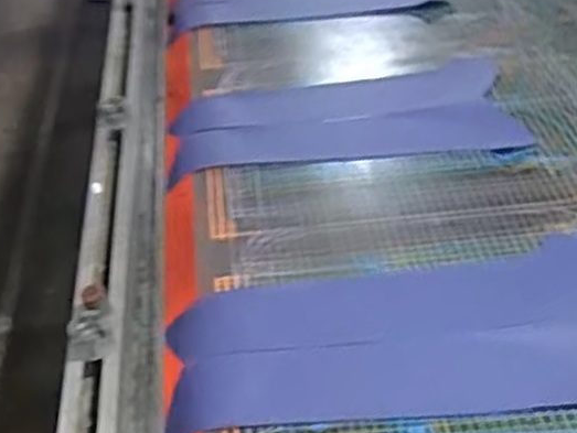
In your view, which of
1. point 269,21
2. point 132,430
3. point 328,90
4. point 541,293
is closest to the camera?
point 132,430

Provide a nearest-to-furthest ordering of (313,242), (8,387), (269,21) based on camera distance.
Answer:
(313,242) → (269,21) → (8,387)

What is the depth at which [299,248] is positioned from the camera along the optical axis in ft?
2.883

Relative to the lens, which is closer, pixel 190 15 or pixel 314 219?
pixel 314 219

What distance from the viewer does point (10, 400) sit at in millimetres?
1776

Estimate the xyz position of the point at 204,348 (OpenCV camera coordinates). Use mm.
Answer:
(-82, 129, 759)

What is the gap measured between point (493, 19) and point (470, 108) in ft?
0.908

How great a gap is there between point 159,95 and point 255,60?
178 mm

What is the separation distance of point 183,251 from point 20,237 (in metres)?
0.973

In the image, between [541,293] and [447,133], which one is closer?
[541,293]

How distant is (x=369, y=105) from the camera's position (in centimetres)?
110.1

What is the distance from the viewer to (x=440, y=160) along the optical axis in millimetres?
991

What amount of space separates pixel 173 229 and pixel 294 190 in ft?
1.461

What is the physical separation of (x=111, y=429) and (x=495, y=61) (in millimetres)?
780

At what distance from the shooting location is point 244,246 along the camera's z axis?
2.899 ft

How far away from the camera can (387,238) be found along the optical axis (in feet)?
2.888

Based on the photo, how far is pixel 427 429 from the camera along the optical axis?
2.224 ft

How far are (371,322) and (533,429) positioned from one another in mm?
179

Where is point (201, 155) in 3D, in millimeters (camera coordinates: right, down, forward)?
(-114, -78, 1027)

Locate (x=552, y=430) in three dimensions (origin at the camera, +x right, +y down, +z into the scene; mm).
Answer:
(222, 181, 674)

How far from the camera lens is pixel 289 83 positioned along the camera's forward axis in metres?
1.172

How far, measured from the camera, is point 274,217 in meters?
0.916
